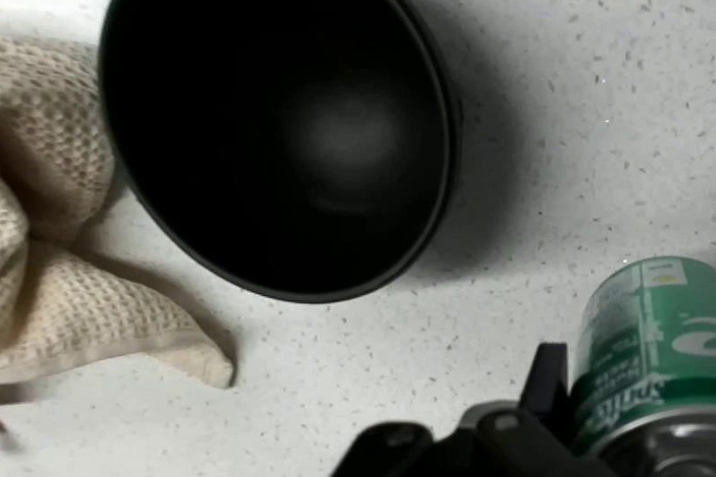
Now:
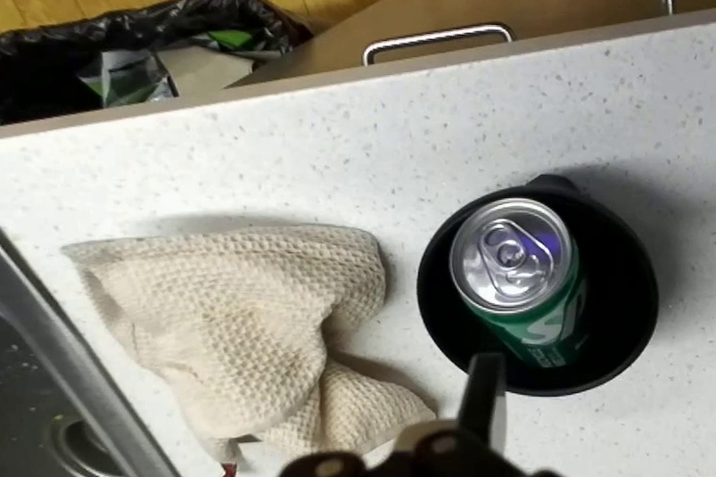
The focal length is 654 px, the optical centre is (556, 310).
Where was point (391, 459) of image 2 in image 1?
on the gripper
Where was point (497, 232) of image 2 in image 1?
out of view
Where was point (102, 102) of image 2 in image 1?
hidden
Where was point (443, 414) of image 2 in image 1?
[242, 355]
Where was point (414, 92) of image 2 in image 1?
out of view
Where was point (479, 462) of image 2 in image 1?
on the gripper
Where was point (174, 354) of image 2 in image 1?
out of view
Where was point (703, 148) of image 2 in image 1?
out of view
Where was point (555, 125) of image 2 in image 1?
out of view
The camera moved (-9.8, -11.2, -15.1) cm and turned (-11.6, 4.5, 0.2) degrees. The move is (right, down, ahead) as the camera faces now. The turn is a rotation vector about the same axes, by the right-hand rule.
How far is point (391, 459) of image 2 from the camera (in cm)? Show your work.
In image 1: it moves with the camera, so can't triangulate
Depth ≈ 12.0 cm
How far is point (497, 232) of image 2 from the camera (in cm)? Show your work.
In image 1: out of view, so can't triangulate
Depth ≈ 28.5 cm
